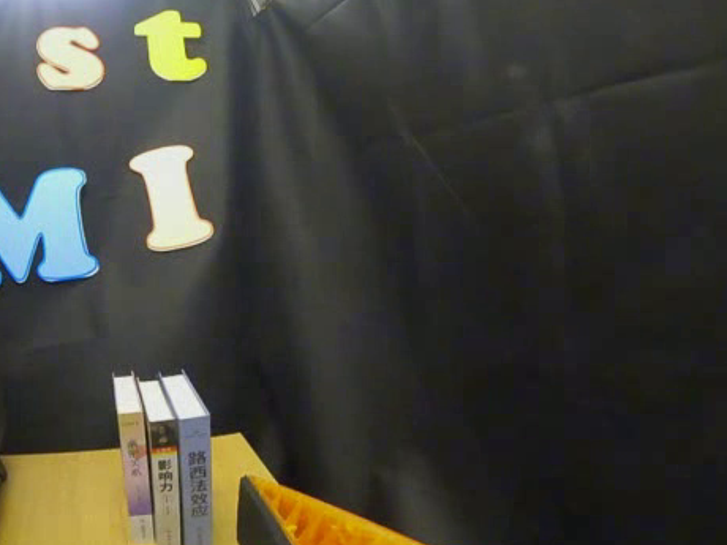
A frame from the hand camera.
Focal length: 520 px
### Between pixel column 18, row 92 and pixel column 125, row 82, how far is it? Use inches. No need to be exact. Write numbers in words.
eleven inches

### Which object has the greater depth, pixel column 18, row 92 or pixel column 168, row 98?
pixel column 168, row 98

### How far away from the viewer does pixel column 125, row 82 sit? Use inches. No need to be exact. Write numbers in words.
forty-five inches

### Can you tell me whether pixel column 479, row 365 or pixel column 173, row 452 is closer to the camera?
pixel column 173, row 452

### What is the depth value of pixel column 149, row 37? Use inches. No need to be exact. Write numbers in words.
forty-seven inches

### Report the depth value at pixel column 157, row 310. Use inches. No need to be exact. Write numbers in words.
forty-four inches

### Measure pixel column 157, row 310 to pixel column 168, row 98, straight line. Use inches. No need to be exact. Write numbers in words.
twenty-five inches

